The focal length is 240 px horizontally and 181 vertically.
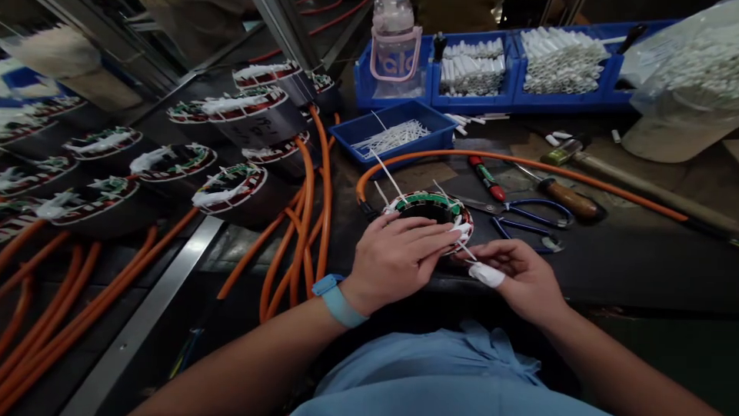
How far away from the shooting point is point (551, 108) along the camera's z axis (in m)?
0.422

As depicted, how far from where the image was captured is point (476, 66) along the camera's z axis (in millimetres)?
463

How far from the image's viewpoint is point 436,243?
226 mm

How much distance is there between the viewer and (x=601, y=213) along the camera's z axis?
0.901ft

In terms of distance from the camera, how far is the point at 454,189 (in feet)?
1.281

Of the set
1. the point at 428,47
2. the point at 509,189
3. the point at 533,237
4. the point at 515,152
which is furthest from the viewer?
the point at 428,47

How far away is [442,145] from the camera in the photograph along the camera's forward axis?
16.87 inches

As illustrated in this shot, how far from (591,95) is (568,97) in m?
0.038

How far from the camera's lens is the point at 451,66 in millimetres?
482

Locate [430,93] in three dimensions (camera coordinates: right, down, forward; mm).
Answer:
(123, -301, 473)

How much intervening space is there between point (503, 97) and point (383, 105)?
24.1 cm

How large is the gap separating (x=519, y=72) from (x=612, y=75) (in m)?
0.158

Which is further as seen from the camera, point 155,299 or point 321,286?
point 155,299

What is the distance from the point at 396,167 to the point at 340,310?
1.119 ft

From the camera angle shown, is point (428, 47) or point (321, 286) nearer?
point (321, 286)

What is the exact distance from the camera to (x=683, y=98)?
26.0 cm

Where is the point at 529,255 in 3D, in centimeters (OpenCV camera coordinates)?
(15.5, 6.1, 21.0)

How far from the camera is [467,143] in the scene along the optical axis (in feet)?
1.499

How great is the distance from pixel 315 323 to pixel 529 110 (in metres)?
0.586

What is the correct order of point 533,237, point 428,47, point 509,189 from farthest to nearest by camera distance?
point 428,47 > point 509,189 > point 533,237

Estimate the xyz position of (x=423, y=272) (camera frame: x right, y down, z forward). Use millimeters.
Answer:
(54, 86, 231)

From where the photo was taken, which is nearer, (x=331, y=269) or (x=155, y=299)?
(x=331, y=269)

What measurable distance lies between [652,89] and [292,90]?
0.560 m
